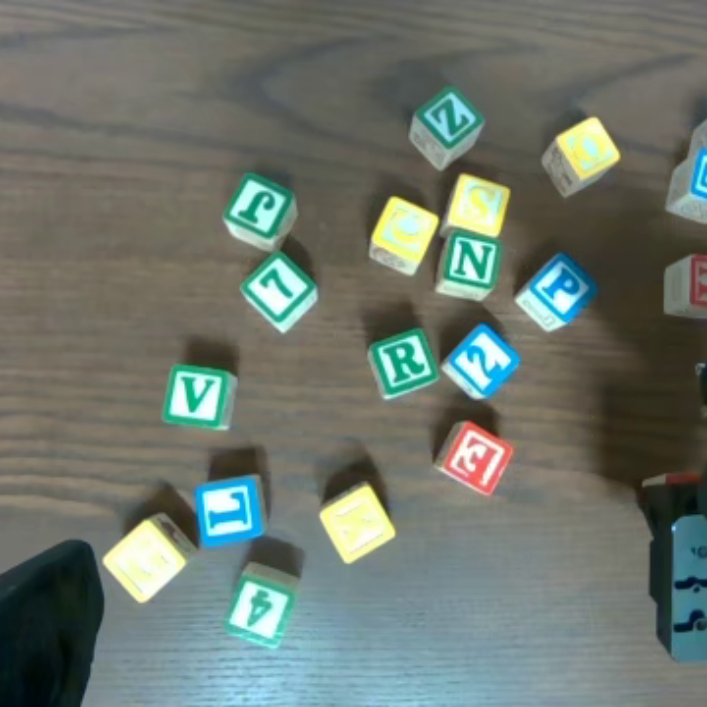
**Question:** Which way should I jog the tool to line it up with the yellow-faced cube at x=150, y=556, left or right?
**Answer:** Left

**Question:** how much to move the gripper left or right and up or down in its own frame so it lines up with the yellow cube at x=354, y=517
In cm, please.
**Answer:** 2.4 cm to the left / 14.9 cm down

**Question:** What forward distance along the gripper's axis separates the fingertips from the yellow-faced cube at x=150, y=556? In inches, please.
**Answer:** 6.7 in

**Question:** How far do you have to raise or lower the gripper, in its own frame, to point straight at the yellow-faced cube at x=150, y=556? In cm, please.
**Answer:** 15.9 cm down

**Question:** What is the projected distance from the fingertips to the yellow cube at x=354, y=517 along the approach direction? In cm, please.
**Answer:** 18.9 cm

